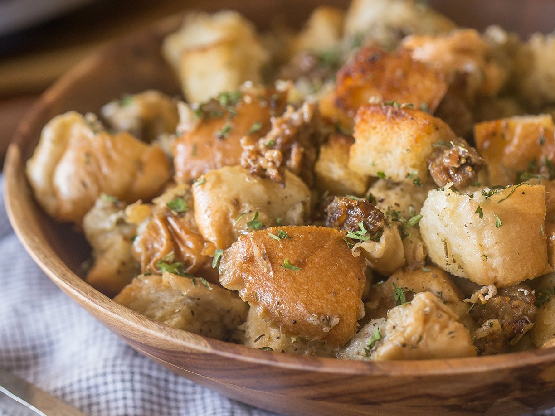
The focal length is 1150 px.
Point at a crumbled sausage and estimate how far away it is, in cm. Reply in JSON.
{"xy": [454, 164], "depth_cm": 28.3}
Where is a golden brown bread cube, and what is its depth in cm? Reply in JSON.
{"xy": [299, 281], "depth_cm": 27.1}
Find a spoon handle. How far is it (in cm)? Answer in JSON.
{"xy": [30, 401], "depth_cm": 31.0}
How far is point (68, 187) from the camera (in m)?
0.32
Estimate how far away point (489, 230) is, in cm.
27.0
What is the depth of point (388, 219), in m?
0.28
